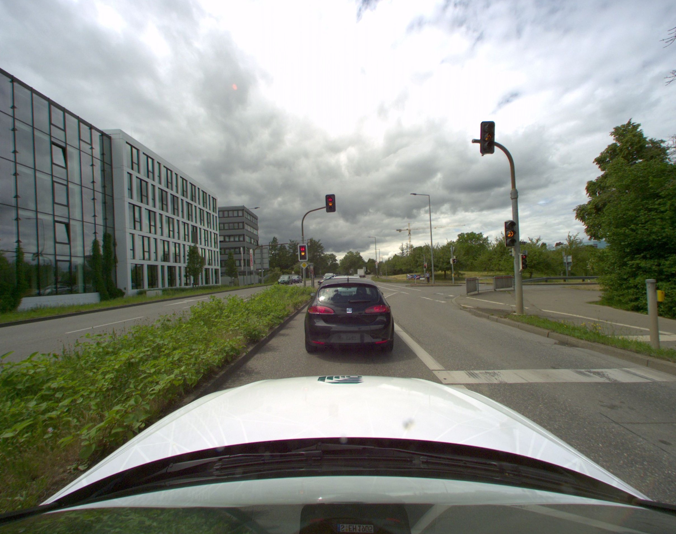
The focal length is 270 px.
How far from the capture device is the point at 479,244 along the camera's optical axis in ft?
203

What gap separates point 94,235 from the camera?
28.0m

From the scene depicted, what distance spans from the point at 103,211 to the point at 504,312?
129 ft

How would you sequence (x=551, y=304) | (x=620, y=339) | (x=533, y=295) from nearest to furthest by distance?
(x=620, y=339) → (x=551, y=304) → (x=533, y=295)

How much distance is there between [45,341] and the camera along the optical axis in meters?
6.87

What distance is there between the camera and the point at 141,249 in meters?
33.6

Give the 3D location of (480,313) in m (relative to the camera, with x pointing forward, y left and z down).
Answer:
(9.37, -4.93, 1.61)

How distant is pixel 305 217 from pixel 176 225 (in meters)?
31.2

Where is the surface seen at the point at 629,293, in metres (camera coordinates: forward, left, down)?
(10.10, -10.80, 0.97)

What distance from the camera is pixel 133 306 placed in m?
14.8

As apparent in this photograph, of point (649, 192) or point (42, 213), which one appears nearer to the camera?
point (649, 192)

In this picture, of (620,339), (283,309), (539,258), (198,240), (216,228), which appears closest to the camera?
(620,339)

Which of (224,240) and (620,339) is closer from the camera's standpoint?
(620,339)

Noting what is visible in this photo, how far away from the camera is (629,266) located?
9.96 metres

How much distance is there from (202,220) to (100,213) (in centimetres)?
1926

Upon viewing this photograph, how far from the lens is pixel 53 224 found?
2390cm

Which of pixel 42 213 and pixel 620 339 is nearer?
pixel 620 339

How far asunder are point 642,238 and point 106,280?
40504 millimetres

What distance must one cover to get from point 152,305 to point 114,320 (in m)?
5.91

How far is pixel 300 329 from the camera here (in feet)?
24.7

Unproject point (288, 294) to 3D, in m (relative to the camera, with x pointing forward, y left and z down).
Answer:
(12.37, 2.30, 1.26)

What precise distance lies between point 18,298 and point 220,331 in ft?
88.1

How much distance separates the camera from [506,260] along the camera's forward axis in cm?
4256
